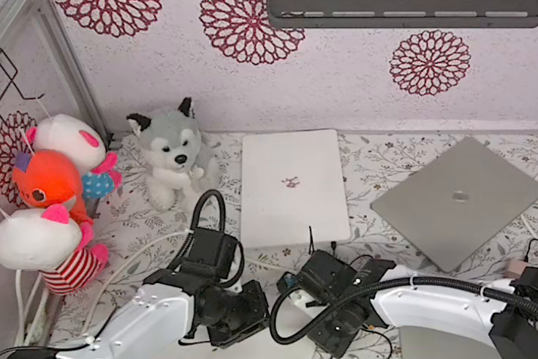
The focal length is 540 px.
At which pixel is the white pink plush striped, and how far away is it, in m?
(52, 241), 0.821 m
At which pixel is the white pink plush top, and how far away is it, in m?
(69, 134), 0.952 m
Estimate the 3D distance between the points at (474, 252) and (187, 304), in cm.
59.2
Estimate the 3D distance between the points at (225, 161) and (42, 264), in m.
0.445
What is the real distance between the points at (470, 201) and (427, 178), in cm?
10.5
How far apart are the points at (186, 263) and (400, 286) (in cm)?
29.0
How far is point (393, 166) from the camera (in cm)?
118.4
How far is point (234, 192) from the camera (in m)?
1.133
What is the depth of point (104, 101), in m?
1.203
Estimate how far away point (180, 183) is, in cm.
104.7
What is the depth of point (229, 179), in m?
1.152
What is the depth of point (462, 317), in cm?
57.6
